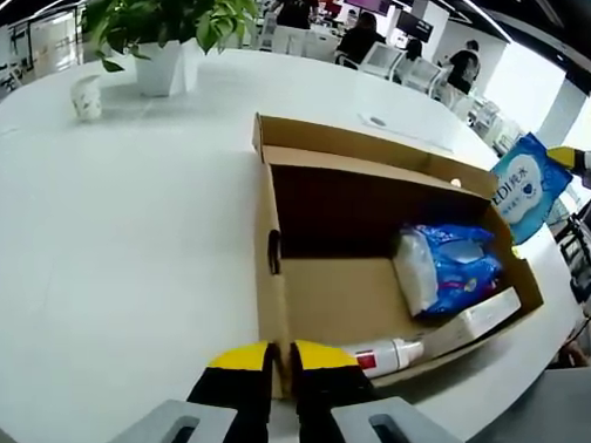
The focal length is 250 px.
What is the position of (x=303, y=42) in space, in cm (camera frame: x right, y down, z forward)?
(11.1, -201.6, 226.4)

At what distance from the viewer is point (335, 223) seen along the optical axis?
0.232 metres

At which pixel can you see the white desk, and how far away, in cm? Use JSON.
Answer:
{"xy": [76, 247], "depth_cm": 18.2}

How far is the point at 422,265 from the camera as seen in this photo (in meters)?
0.216

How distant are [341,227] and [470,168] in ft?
0.772

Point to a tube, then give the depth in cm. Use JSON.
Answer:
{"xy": [387, 356], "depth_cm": 16.0}

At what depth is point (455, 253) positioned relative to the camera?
0.688ft

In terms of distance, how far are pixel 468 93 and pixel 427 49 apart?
8.739 feet

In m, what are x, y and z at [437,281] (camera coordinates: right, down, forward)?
(0.135, 0.055, 0.201)

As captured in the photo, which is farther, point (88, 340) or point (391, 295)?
point (391, 295)

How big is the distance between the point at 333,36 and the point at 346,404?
3.306m

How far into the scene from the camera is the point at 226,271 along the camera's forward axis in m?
0.212

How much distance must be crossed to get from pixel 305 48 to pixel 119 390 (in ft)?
10.591

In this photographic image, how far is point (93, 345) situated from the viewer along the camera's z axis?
13.4 cm

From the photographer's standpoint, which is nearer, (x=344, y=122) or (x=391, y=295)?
(x=391, y=295)

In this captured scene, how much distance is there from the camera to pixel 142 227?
0.219 meters

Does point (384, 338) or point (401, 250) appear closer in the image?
point (384, 338)

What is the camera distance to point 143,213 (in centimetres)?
23.0

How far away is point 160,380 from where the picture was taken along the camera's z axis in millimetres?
137
